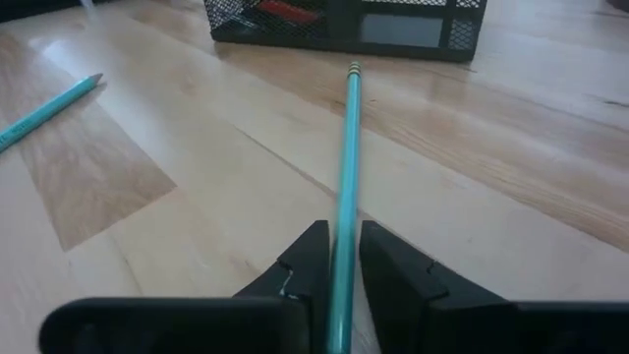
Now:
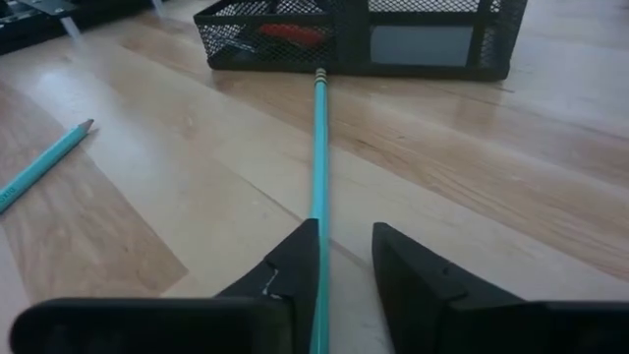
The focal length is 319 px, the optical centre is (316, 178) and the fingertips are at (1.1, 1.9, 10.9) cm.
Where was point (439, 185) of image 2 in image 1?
[399, 136]
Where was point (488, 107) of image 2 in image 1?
[458, 85]
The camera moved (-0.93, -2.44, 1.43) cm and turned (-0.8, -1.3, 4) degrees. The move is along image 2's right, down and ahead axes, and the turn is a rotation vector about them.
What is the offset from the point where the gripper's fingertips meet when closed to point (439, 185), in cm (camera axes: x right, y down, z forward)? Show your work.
In image 1: (399, 136)
Lens distortion: small
With the camera's turn undone = (399, 136) rotated by (0.8, 1.3, -4) degrees = (404, 125)
Parallax in y = 125 - 185 = -60 px
Pixels from centre = 125 - 178 = -53 px
Depth = (focal length * move down - pixels from centre * move ahead) / parallax = (319 * (-2.44) - (-53) * 1.43) / (-60) = (-778.36 - (-75.79)) / (-60) = -702.57 / (-60) = 11.7 cm
Right of the camera = (x - centre x) * depth / focal length = (439 - 316) * 11.7 / 319 = 4.5 cm
Down from the camera = (y - centre y) * depth / focal length = (185 - 178) * 11.7 / 319 = 0.3 cm
Offset = (right, down, depth) - fingertips = (4.5, 0.3, 11.7) - (1.1, 1.9, 10.9) = (3.4, -1.6, 0.8) cm
Between the fingers? maybe
